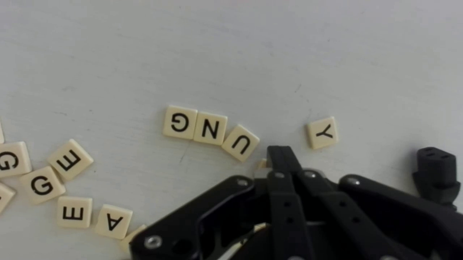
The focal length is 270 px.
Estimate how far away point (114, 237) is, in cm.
16.7
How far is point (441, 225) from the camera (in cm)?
9.3
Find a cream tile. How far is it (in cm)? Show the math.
Pixel: (44, 187)
Opposite edges: (36, 170), (48, 199)
Span in pixels = sqrt((48 - 36)^2 + (199 - 170)^2) = 31 px
Real span: about 1.9 cm
Distance = focal length * real span / span in pixels = 270 * 1.9 / 31 = 16.5 cm
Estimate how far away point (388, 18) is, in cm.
17.3
